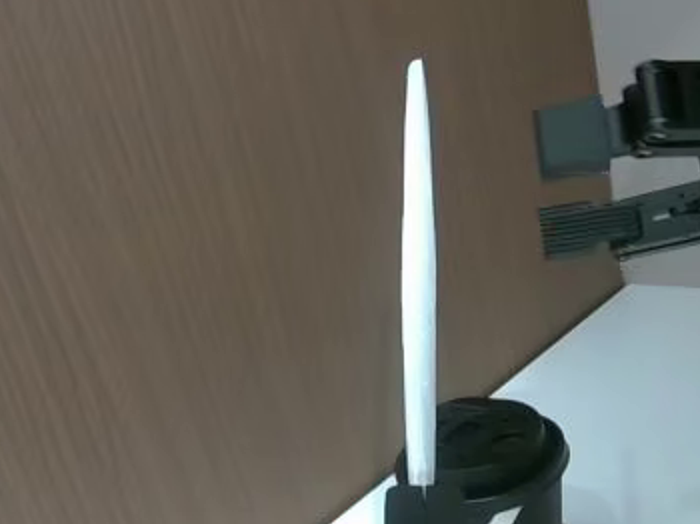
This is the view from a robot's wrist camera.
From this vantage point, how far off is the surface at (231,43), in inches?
18.7 in.
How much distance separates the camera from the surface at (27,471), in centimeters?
39.6 cm.
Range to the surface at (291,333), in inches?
20.3 in.
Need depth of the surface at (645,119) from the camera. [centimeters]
18.8 cm.
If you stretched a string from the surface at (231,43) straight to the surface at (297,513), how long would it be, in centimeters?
30.3 cm.
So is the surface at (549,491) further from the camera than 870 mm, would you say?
Nope.
